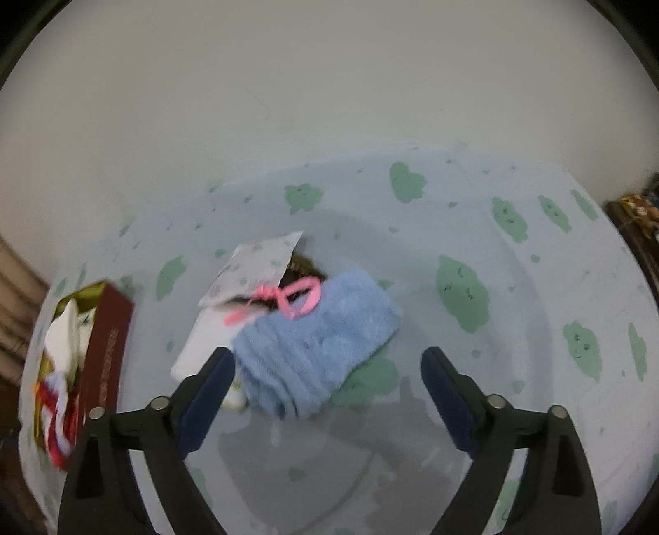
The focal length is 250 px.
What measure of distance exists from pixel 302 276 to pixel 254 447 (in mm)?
131

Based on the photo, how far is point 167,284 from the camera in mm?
237

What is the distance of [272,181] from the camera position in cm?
29.8

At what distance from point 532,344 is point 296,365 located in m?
0.18

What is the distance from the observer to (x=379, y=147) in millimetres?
300

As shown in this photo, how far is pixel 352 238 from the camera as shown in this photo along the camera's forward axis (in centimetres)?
23.3

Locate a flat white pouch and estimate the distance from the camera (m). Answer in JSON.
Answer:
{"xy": [255, 268], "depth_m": 0.190}

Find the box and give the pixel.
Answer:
[107, 342]

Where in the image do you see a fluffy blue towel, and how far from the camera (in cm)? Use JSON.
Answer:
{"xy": [317, 346], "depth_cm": 15.6}

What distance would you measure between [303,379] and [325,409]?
3.0 cm

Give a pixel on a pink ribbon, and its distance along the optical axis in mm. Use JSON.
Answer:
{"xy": [297, 296], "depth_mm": 175}

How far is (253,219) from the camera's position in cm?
26.5

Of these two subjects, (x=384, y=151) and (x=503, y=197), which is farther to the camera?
(x=384, y=151)

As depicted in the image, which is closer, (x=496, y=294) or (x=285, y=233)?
(x=496, y=294)

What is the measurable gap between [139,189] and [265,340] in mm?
324

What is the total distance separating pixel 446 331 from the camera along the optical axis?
0.17 metres

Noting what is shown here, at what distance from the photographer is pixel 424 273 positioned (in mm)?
200

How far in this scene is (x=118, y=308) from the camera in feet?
0.69

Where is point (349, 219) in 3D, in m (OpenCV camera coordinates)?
(0.021, -0.062, 0.246)

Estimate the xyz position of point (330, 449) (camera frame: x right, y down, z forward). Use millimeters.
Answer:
(1, 108, 139)
